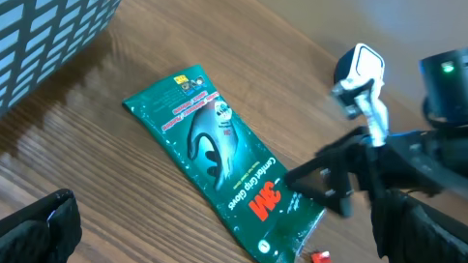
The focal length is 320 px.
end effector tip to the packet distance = 12.8 in
